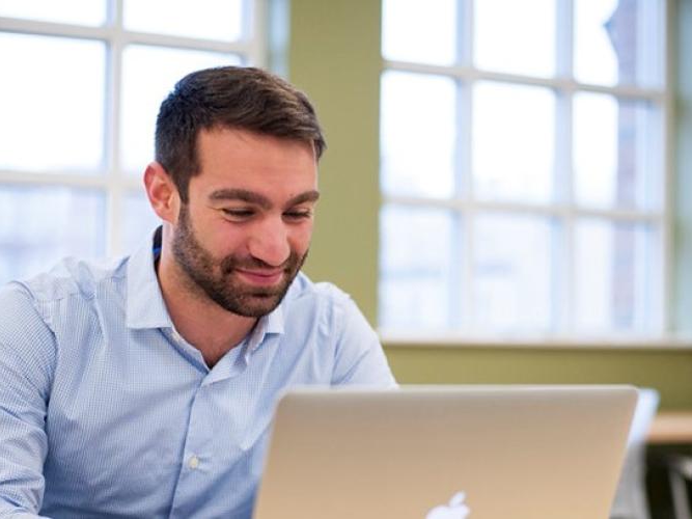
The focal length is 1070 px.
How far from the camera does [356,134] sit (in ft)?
13.9

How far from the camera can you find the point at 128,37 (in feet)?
13.6

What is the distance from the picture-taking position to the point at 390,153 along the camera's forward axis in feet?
15.1

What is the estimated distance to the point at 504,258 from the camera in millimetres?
4895

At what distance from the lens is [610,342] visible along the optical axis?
190 inches

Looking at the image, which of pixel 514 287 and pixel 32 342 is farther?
pixel 514 287

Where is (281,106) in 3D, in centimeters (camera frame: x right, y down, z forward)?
(-9, -21, 149)

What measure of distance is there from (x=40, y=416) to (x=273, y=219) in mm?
430

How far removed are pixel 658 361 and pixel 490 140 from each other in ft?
4.21

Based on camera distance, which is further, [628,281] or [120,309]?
[628,281]

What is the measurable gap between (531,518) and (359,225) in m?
3.18

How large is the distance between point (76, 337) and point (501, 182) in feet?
11.5

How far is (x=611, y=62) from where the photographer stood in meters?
5.16

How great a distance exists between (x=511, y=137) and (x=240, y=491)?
3577mm

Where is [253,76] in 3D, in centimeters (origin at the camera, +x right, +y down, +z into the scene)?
(-13, -26, 152)

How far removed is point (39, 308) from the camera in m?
1.56

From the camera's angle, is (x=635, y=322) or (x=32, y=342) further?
(x=635, y=322)

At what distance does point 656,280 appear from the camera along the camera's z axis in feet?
17.1

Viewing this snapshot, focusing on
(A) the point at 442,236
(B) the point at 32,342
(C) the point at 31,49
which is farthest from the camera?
(A) the point at 442,236

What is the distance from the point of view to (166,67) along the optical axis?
13.9 ft

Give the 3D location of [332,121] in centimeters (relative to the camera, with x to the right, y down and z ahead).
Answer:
(-5, -54, 419)

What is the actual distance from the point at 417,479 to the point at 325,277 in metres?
3.14

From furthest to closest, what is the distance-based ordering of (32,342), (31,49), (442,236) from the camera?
(442,236), (31,49), (32,342)
